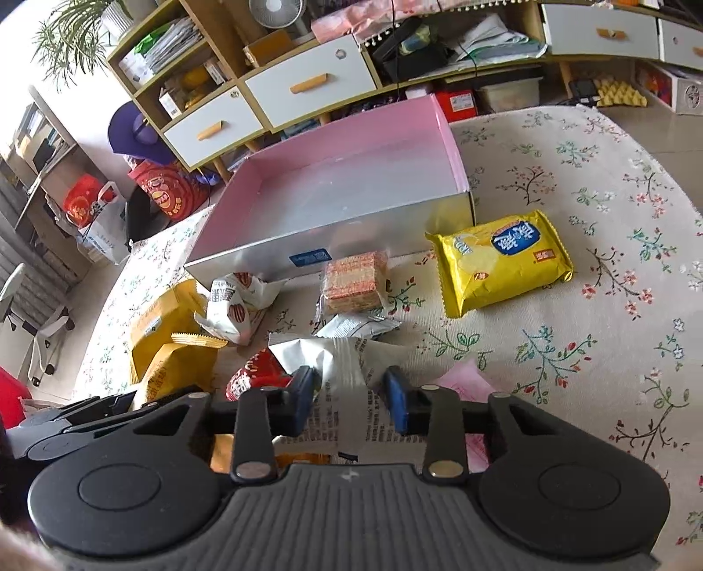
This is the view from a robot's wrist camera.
Q1. Looking at this photo, is the white pack at (347, 395) farther from the camera than the surface at (85, 332)?
A1. nope

Q2. So which is further, the surface at (551, 107) or the surface at (222, 168)?
A2. the surface at (222, 168)

Q3. What's the camera's distance to the surface at (559, 263)?
A3. Roughly 6.5 inches from the viewpoint.

